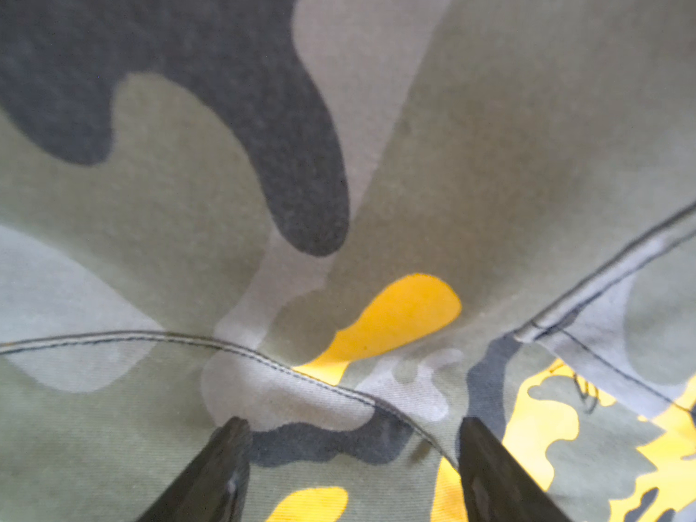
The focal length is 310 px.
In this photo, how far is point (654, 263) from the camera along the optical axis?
0.069 m

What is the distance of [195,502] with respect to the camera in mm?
65

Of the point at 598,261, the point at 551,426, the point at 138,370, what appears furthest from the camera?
the point at 551,426

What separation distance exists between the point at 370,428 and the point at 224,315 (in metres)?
0.063

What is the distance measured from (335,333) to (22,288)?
3.01 inches

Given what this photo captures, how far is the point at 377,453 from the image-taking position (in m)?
0.108

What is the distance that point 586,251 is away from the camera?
0.226 ft

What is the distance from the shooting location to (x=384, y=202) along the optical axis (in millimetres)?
64

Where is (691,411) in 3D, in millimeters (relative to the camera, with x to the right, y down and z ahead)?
(98, 40, 86)

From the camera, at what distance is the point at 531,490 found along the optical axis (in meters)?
0.065

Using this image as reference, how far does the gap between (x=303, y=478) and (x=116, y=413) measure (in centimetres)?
6.1

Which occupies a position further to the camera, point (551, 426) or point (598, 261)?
point (551, 426)

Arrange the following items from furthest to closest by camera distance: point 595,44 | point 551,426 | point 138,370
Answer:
point 551,426, point 138,370, point 595,44

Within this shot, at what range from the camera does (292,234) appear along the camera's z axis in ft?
0.222

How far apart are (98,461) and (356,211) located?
10.5cm

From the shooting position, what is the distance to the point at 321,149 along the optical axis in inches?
2.23

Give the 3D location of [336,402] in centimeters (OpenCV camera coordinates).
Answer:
(-0.4, 4.6, 11.0)

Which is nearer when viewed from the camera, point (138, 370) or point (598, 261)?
point (598, 261)

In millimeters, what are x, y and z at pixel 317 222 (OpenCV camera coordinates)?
(-6, -8, 66)

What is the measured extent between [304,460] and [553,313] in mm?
89

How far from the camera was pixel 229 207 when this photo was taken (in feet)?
0.204

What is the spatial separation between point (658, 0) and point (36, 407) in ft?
0.523

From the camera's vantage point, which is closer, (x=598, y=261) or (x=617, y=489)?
(x=598, y=261)
